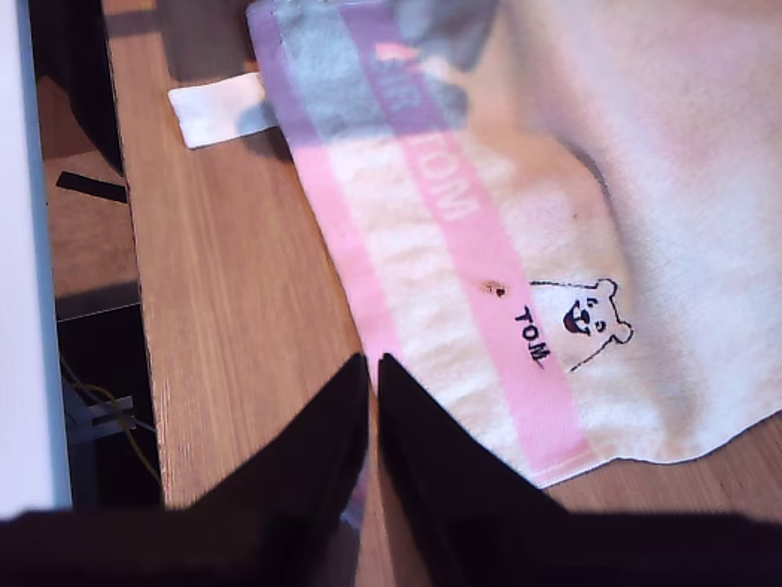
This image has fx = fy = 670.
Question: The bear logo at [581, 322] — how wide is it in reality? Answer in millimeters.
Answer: 30 millimeters

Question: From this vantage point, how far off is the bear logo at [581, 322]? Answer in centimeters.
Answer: 24.4 centimeters

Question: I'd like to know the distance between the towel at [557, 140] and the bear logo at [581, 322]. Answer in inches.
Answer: 2.9 inches

